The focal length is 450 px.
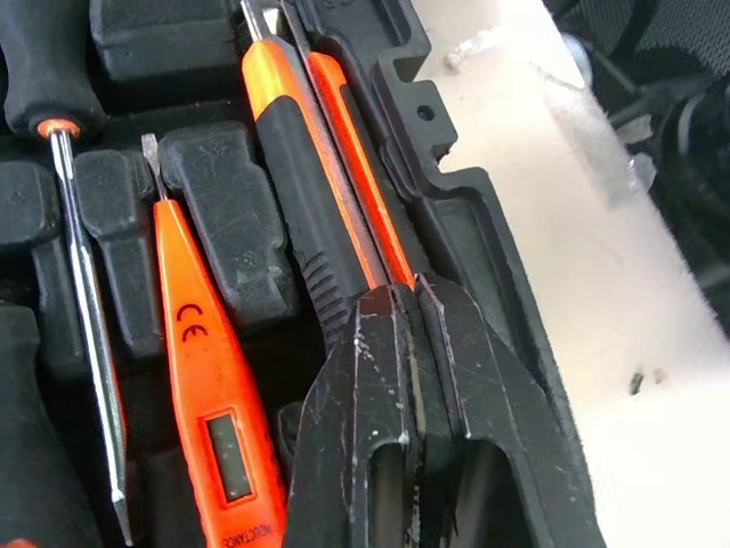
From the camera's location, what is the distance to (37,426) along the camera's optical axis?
0.086 m

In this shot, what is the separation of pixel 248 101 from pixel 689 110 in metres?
0.250

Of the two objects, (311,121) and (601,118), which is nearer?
(311,121)

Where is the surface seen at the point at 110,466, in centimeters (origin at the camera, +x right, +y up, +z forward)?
(-5.1, -3.8, 8.9)

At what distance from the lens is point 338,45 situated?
0.124 m

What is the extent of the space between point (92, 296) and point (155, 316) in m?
0.014

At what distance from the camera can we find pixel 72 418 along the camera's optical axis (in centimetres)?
9.7

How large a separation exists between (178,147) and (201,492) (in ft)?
0.253

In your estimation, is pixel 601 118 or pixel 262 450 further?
pixel 601 118

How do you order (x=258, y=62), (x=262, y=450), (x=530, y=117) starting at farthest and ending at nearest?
(x=530, y=117) > (x=258, y=62) > (x=262, y=450)

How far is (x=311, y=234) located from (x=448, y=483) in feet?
0.205

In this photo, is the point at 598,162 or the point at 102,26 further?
the point at 598,162

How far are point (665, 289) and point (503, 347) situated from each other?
0.120 meters

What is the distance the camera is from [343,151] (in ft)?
0.378

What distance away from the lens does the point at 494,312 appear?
110mm

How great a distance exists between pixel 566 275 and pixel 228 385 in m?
0.111

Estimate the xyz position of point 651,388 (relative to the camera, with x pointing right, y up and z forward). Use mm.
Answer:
(93, -37, 144)

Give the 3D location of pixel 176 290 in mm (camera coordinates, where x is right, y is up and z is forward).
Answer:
(-42, -4, 100)

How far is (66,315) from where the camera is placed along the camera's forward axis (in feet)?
0.316

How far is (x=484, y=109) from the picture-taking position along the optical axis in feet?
0.519

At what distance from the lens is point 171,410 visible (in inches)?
3.97

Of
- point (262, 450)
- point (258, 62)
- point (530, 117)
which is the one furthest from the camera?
point (530, 117)

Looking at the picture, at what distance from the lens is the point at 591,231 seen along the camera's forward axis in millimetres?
155
